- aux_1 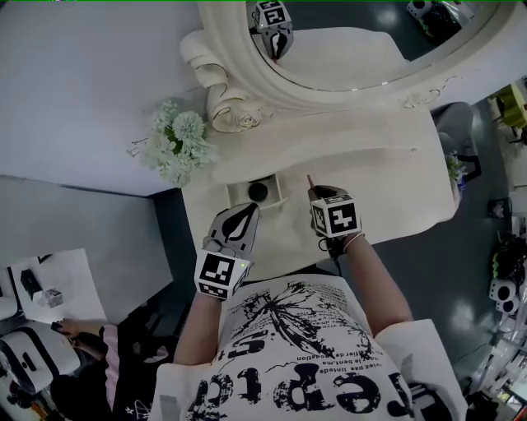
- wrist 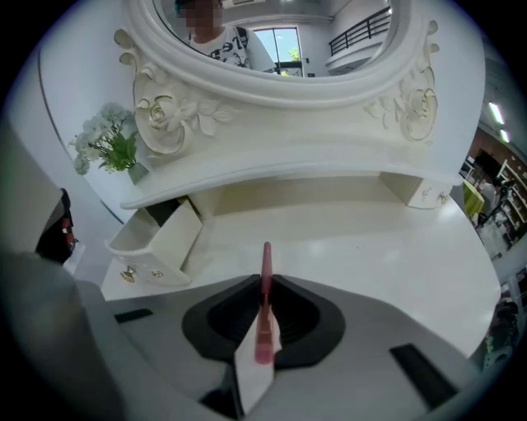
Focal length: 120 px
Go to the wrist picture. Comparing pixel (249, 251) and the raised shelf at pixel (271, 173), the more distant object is pixel (249, 251).
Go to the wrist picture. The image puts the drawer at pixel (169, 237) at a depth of 13.2 cm.
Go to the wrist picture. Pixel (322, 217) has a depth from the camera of 18.3 cm.
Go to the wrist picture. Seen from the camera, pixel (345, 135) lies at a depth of 18.2 cm.
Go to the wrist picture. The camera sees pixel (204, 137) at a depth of 19.8 cm.
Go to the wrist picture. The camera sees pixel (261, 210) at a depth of 21.2 cm.
